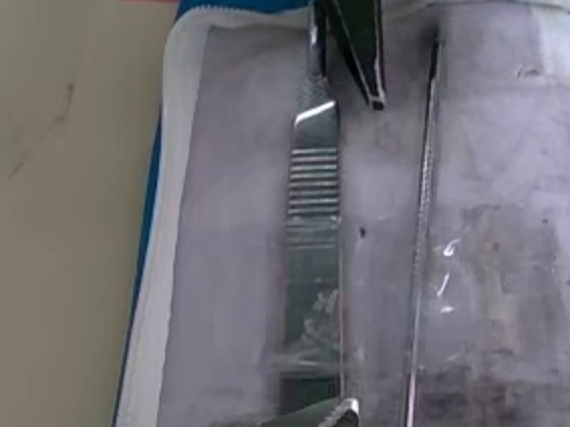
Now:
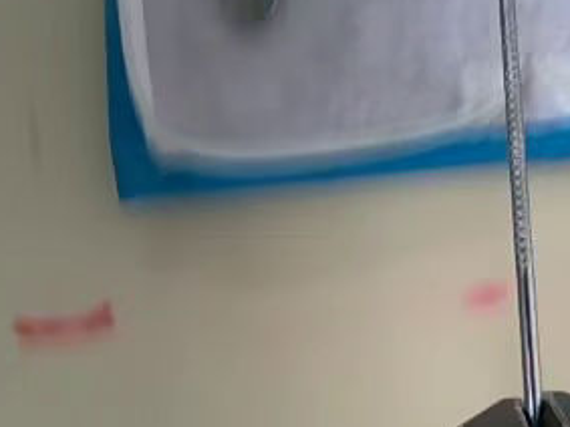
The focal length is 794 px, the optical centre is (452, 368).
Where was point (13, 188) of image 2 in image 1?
out of view
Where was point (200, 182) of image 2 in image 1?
out of view
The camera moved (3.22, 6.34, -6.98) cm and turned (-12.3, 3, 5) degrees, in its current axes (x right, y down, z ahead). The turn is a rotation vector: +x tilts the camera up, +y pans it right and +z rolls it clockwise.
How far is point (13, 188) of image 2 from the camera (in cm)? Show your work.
In image 1: out of view, so can't triangulate
Depth by eye ~ 18.4 cm
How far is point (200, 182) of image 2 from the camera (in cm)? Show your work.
In image 1: out of view, so can't triangulate
Depth by eye ~ 18.3 cm
